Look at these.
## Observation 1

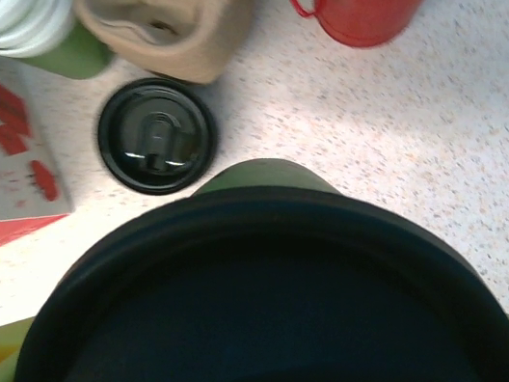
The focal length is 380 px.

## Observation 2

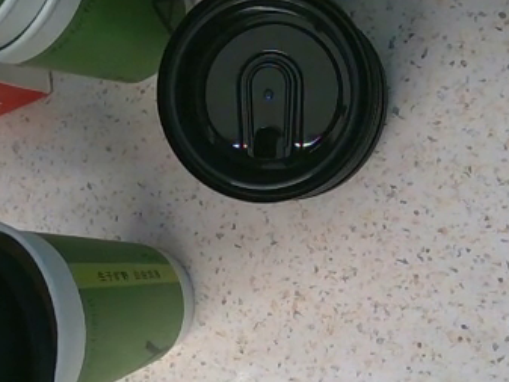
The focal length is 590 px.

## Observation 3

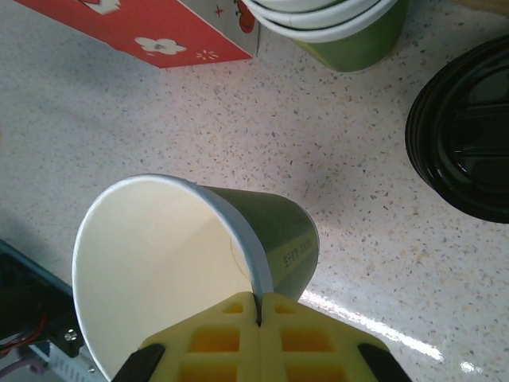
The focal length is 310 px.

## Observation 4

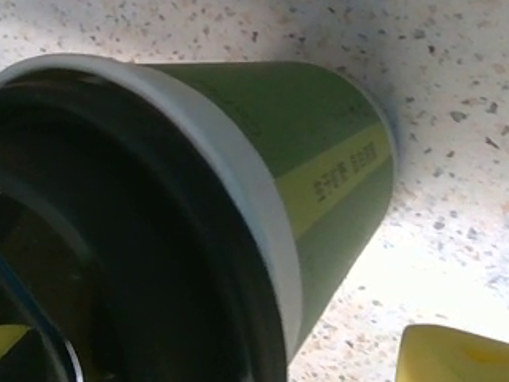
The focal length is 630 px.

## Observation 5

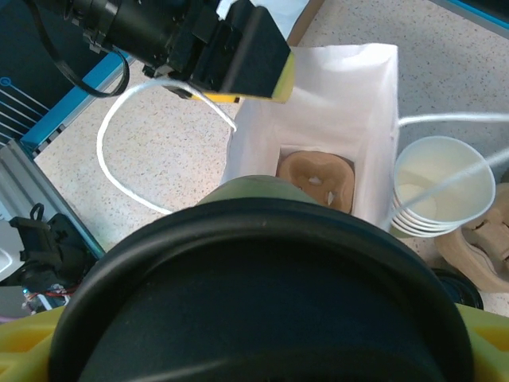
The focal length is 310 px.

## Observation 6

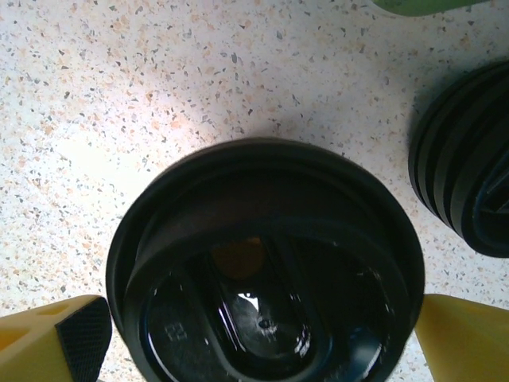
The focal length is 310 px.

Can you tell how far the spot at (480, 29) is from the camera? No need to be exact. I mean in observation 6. 162 mm
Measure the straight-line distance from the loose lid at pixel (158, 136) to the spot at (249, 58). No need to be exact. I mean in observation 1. 112 mm
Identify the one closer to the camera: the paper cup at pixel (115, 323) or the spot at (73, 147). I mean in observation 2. The paper cup at pixel (115, 323)
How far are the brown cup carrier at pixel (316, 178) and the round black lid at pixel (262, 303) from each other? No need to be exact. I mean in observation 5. 369 mm
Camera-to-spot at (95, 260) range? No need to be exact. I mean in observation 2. 256 mm
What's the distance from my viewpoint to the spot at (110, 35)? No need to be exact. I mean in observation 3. 231 mm
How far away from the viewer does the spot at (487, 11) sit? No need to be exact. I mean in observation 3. 201 mm
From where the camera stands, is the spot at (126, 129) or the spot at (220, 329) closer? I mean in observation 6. The spot at (220, 329)
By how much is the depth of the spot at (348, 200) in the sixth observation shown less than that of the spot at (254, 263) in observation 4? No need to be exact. 28 mm
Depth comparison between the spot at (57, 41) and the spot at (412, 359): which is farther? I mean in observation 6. The spot at (412, 359)
